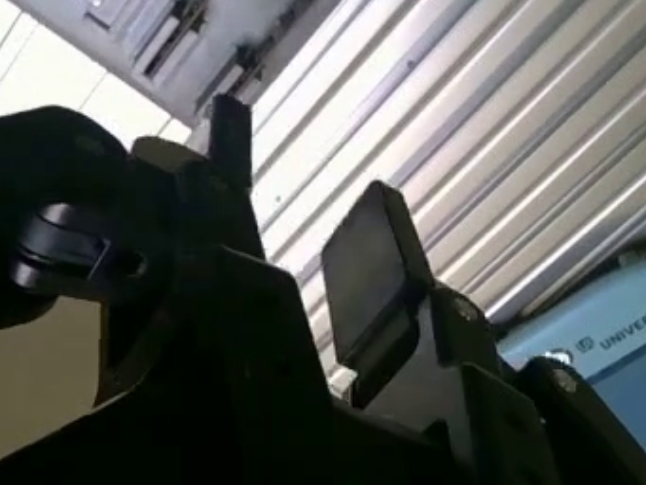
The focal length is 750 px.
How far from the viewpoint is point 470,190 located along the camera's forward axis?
40.4 cm

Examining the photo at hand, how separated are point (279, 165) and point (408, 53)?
87 mm

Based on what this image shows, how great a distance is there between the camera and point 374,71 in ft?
1.205

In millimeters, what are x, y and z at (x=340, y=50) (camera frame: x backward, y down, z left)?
(-361, -94, -8)

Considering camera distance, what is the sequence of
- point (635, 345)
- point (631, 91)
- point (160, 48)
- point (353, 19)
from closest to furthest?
point (160, 48) → point (353, 19) → point (631, 91) → point (635, 345)

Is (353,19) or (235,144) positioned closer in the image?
(235,144)

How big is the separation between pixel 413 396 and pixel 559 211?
0.329 m

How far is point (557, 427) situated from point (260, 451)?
0.055 m

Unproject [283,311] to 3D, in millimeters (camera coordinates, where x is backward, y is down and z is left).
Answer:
(-92, 8, 5)

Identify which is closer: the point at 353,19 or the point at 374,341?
the point at 374,341

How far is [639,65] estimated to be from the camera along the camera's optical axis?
37.3cm

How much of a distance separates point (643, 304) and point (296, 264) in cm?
18.7

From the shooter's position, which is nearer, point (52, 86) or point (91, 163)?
point (91, 163)

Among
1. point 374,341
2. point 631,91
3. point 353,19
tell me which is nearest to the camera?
point 374,341

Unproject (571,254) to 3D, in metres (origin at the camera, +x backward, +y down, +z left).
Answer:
(-0.430, 0.006, -0.138)

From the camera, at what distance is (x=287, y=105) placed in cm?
37.5

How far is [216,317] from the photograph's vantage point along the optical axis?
8.5cm

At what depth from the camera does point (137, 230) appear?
0.329 ft

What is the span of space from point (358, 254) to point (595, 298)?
30.1cm

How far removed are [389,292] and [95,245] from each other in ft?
0.169

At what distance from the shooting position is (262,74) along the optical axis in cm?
34.7

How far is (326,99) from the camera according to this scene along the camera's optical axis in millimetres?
374

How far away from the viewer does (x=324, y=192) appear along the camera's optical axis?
40.1cm
